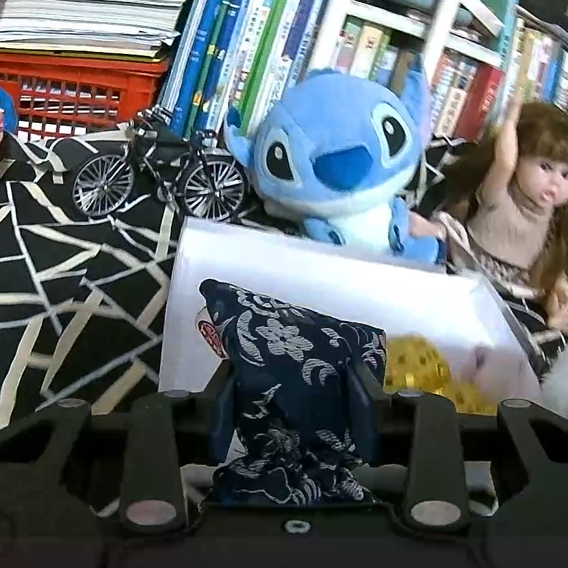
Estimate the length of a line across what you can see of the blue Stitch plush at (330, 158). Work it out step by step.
Real size ≈ 15.8 cm
Opposite edges: (323, 69), (338, 243)
Size in the image = sqrt((338 - 323)^2 + (243 - 69)^2) = 175 px
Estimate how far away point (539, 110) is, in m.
0.466
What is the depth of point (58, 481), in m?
0.060
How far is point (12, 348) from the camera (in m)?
0.265
